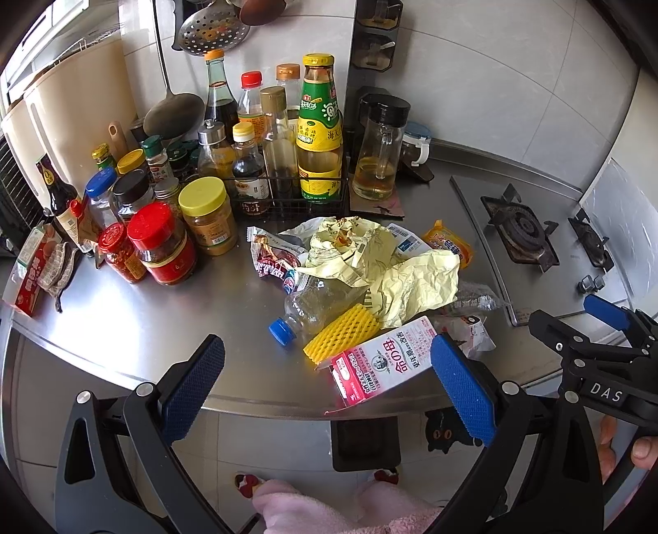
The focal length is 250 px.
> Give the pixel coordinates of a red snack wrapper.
(272, 263)
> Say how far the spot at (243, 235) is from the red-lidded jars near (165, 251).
0.148 m.
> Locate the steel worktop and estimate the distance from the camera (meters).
(123, 312), 0.303 m
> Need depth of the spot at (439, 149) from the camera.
0.582 m.
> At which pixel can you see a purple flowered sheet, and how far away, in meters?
No purple flowered sheet in view, so I can't say.
